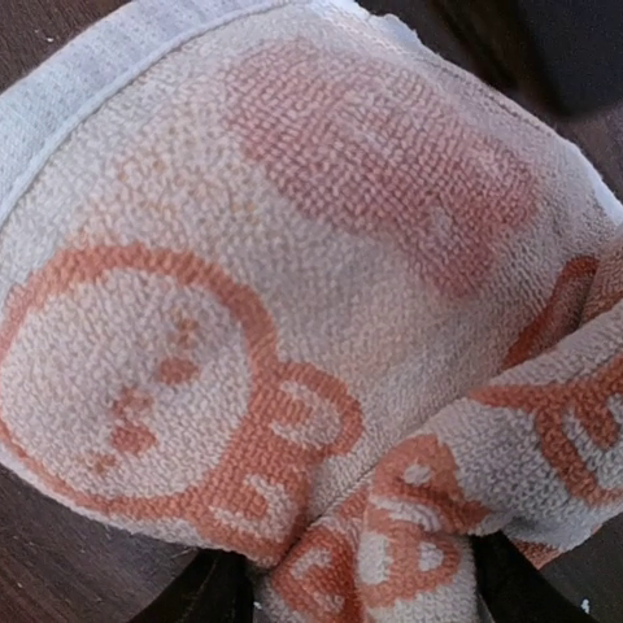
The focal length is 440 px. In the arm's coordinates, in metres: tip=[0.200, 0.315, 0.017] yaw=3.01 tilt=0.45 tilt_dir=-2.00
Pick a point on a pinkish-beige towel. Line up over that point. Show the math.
Pinkish-beige towel: pixel (284, 301)
Spot straight below the gripper: (357, 544)
Error right in the picture ≈ -0.013 m
Error up in the picture ≈ 0.056 m
Picture right, in the arm's axes = (cos(yaw), sin(yaw)) = (cos(3.01), sin(3.01)) = (-0.991, 0.131)
Picture up, in the arm's axes = (-sin(yaw), cos(yaw)) = (-0.131, -0.991)
Move = error right * picture right + error up * picture up = -0.013 * (-0.991, 0.131) + 0.056 * (-0.131, -0.991) = (0.006, -0.057) m
Target = tip + move = (0.200, 0.315) + (0.006, -0.057) = (0.206, 0.258) m
Length of the move = sqrt(0.006^2 + (-0.057)^2) = 0.057 m
Already lined up (within 0.02 m)? 0.057 >= 0.02, so no
